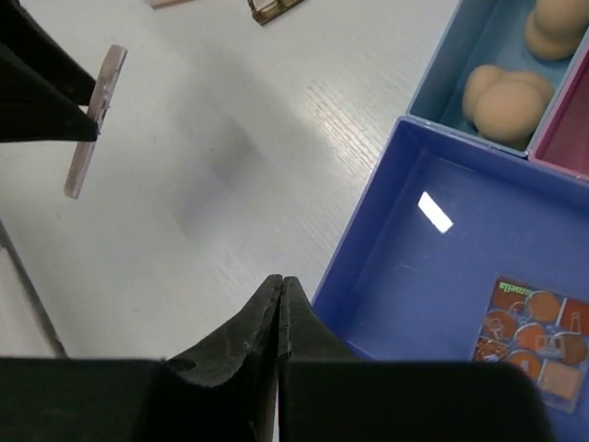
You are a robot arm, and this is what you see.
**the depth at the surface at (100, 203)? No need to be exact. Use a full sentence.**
The distance between the lens and the surface at (100, 203) is 0.48 m.

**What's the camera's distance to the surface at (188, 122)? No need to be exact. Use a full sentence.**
Seen from the camera, the surface at (188, 122) lies at a depth of 0.43 m.

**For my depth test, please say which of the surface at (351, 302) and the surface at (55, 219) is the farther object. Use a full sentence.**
Depth comparison of the surface at (351, 302) and the surface at (55, 219): the farther is the surface at (55, 219).

